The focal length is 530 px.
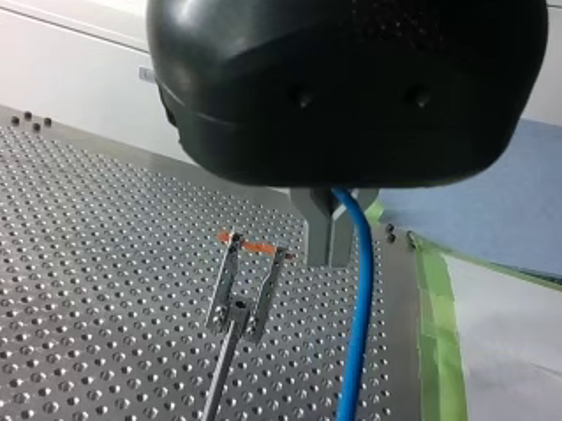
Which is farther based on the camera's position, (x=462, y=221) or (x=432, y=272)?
(x=462, y=221)

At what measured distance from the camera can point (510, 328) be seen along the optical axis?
1.960ft

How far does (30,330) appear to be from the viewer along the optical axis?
1.321ft

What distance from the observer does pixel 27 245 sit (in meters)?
0.494

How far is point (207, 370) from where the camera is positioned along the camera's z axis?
0.411 metres

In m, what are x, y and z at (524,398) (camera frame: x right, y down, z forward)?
(0.227, 0.176, 0.494)

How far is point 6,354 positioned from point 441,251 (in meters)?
0.553

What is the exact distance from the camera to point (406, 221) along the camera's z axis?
80.7 centimetres

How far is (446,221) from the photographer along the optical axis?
0.816m

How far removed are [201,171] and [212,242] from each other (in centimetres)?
18.9

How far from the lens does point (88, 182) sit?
0.635 m

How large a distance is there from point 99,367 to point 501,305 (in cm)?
47.1

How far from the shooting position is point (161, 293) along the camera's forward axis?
482 millimetres

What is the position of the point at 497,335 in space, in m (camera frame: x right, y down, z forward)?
(0.235, 0.136, 0.577)

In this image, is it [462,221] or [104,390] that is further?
[462,221]

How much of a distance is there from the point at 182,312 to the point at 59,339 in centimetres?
10.3

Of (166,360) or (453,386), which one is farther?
(453,386)
